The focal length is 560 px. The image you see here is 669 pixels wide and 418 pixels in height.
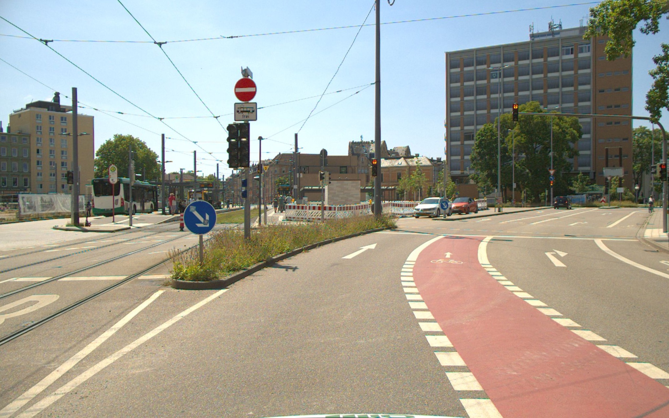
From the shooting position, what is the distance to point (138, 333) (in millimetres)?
6499

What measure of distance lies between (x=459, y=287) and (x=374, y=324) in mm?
3391

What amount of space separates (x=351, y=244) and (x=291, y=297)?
10073mm

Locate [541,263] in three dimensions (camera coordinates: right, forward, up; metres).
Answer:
(5.05, 14.12, -1.39)

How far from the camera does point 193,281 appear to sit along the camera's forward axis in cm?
965

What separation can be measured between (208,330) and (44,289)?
479 centimetres

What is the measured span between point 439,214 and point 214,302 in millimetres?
30243

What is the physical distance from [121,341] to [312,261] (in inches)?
316

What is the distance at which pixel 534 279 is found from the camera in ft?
37.2

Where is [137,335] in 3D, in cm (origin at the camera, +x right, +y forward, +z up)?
(-231, 642, -142)

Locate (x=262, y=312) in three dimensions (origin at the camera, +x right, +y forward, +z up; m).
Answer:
(-1.07, 7.80, -1.41)

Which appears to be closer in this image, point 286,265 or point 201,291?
point 201,291

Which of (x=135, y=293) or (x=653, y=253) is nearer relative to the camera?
(x=135, y=293)

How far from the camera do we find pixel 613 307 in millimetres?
8452

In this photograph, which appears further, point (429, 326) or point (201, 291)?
point (201, 291)

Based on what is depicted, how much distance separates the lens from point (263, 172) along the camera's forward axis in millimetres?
33674

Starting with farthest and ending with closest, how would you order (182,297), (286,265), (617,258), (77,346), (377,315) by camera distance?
(617,258), (286,265), (182,297), (377,315), (77,346)

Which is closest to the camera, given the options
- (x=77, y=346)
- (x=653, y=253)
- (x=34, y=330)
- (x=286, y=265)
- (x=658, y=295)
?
(x=77, y=346)

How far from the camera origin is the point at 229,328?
6.75 meters

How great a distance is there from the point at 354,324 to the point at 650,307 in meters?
4.68

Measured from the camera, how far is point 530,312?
7967 millimetres

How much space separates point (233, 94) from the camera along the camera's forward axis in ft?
46.5

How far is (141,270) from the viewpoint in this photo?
1241cm
